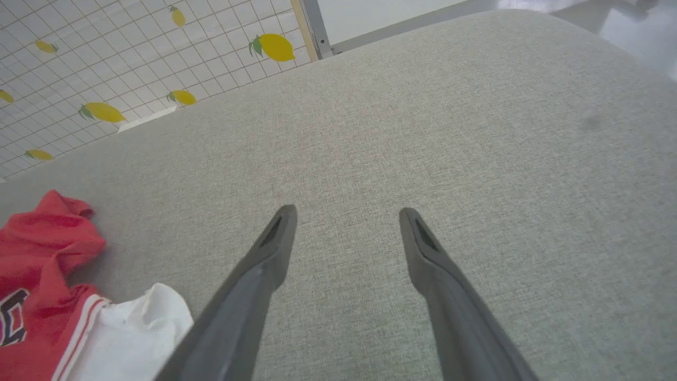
Depth-wise, how much farther is the point at (95, 80) than the point at (61, 32)?
A) 1.2 inches
B) 2.2 inches
C) 4.2 inches
D) 0.6 inches
C
Is the point at (241, 100) in front of the point at (624, 14), as seen from the camera?
A) Yes
B) No
A
how about the point at (220, 303), is it farther than 5 inches from the camera
A) No
B) Yes
A
Camera distance of the point at (286, 366)?
A) 8.9 inches
B) 5.3 inches
B
Report the depth value at the point at (175, 334).
A) 6.0 inches
B) 3.4 inches
A
If I drew a straight line from the point at (61, 32) to the point at (241, 100), how long would it be?
A) 102.3 inches
B) 194.4 inches
C) 53.9 inches
D) 28.4 inches
D
